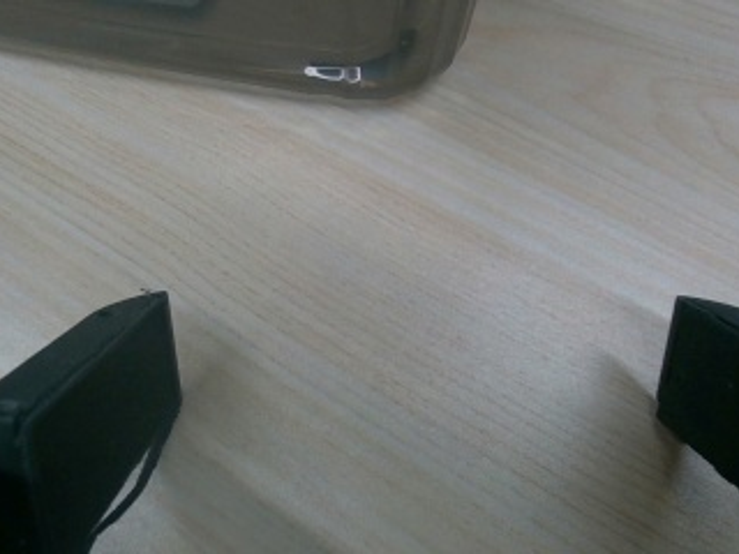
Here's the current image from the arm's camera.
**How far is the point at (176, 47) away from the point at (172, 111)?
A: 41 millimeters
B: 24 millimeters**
B: 24 millimeters

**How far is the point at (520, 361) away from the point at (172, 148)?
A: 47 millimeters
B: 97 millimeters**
B: 97 millimeters

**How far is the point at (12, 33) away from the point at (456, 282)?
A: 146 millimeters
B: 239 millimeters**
A: 146 millimeters

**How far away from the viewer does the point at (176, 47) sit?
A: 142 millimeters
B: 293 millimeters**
A: 142 millimeters

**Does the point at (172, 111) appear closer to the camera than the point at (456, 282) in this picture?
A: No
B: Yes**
A: No

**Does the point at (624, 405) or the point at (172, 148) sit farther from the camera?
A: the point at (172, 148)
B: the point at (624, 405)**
A: the point at (172, 148)

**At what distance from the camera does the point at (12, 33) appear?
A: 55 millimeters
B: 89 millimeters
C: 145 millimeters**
C: 145 millimeters

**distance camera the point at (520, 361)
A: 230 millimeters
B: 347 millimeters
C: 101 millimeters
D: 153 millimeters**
C: 101 millimeters

